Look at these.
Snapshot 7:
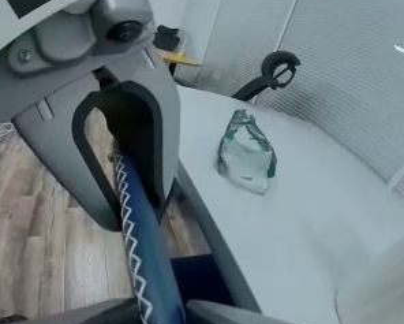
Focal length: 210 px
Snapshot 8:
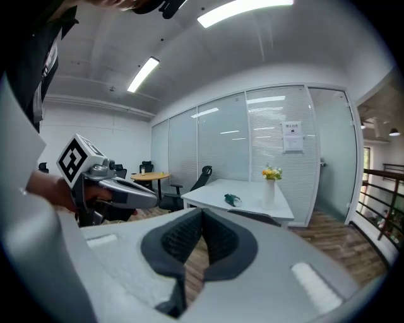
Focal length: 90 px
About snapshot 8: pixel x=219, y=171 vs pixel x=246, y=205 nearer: pixel x=246, y=205
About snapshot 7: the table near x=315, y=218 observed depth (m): 0.310
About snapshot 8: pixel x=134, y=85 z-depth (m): 1.521
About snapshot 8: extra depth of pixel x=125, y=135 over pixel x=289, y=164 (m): 1.474
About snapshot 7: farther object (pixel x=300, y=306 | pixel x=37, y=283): pixel x=37, y=283
